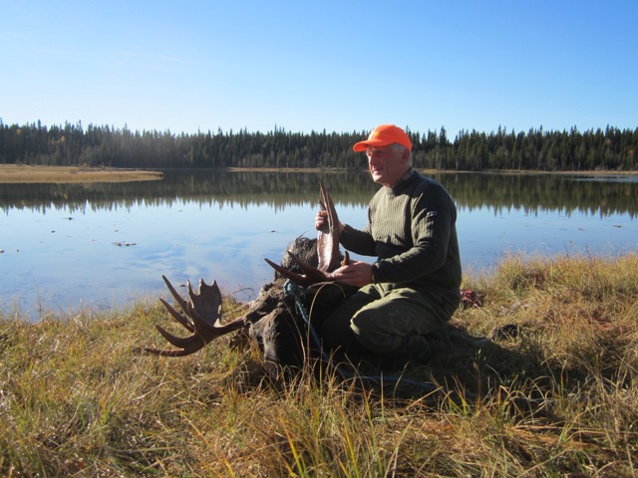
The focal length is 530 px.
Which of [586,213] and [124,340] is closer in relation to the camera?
[124,340]

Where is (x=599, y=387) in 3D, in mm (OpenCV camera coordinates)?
(1699, 902, 3188)

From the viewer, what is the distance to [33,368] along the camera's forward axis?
12.3 ft

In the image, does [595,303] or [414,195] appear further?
[595,303]

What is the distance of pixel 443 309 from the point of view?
4285 millimetres

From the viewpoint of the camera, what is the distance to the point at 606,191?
33500mm

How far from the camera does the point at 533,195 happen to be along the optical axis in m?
31.2

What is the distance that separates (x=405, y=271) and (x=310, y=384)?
3.59 feet

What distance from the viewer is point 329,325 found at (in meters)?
4.39

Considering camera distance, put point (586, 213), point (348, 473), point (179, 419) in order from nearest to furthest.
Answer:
point (348, 473)
point (179, 419)
point (586, 213)

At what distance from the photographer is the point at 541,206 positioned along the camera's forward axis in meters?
24.4

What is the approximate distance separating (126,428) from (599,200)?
28.6m

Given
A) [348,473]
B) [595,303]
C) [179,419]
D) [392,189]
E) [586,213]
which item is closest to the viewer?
[348,473]

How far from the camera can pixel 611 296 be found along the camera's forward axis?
579cm

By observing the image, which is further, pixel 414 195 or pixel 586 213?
pixel 586 213

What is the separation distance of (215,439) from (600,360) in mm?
2805

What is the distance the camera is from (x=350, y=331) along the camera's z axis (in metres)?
4.25

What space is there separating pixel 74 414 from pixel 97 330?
2972 millimetres

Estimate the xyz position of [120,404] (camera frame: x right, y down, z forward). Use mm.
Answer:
(-1143, 954, 3027)

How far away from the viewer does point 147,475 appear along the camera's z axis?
8.23 ft

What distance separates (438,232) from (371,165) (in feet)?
3.10

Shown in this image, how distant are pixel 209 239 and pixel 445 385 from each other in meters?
11.7

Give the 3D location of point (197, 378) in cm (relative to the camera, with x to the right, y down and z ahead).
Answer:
(-87, 101, 379)
